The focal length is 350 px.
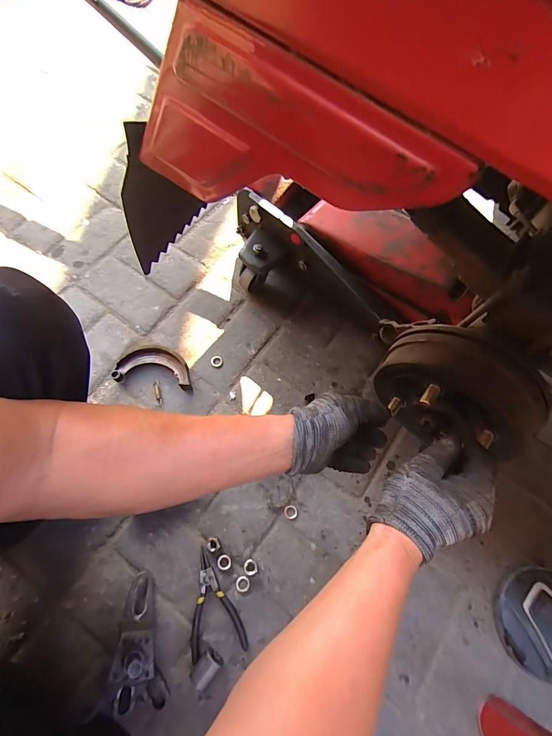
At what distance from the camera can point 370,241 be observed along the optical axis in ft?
1.98

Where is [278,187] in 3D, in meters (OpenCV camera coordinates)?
(0.005, -0.318, 0.618)

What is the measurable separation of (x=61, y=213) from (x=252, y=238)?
45.5cm

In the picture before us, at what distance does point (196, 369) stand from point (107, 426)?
0.38m

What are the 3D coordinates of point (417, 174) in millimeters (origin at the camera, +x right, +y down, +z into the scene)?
(59, -80, 145)

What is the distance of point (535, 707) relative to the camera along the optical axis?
1.663 feet

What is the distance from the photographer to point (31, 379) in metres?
0.28

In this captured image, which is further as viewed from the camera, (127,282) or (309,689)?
(127,282)

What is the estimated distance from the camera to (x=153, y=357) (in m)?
0.64

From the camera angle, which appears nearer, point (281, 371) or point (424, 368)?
point (424, 368)

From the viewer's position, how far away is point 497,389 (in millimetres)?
331

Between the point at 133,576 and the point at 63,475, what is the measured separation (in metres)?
0.37

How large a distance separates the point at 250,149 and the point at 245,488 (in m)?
0.51

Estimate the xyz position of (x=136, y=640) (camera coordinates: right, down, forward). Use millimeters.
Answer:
(-182, 356, 459)

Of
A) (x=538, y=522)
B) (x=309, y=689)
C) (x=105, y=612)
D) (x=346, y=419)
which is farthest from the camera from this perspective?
(x=538, y=522)

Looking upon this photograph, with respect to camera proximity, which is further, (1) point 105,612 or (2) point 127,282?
(2) point 127,282

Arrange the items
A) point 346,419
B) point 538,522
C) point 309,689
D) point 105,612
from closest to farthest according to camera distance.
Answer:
point 309,689 < point 346,419 < point 105,612 < point 538,522

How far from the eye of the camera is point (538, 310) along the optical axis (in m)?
0.38

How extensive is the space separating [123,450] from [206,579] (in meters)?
0.36

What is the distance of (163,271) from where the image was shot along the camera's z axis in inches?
28.38

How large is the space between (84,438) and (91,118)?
1086mm

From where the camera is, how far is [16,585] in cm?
52.9

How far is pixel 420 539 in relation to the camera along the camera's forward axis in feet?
0.92
